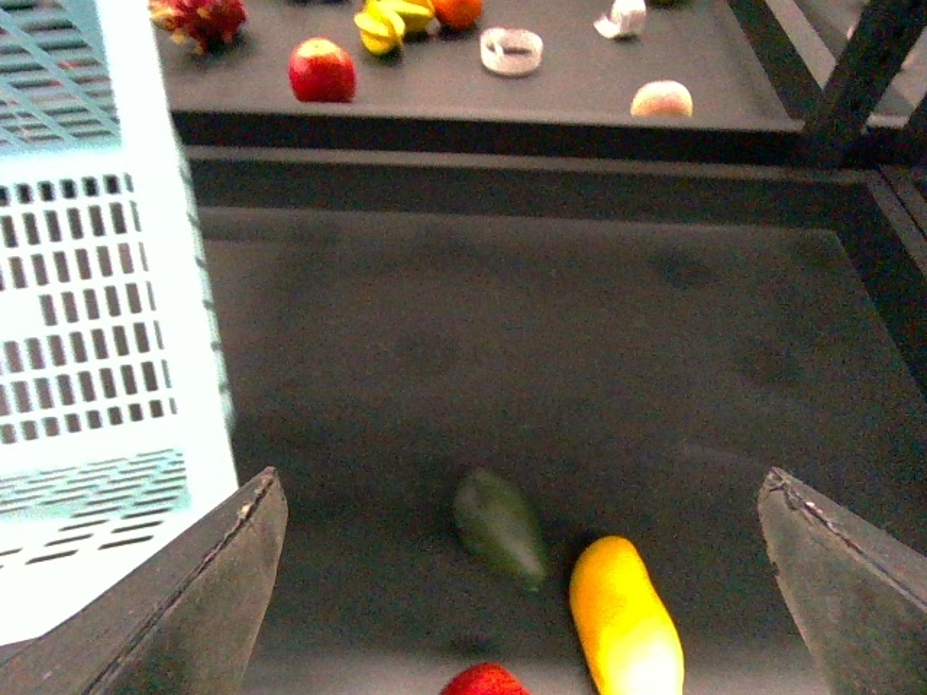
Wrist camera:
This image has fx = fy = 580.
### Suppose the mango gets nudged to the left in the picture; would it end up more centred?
Yes

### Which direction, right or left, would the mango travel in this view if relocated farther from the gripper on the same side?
Right

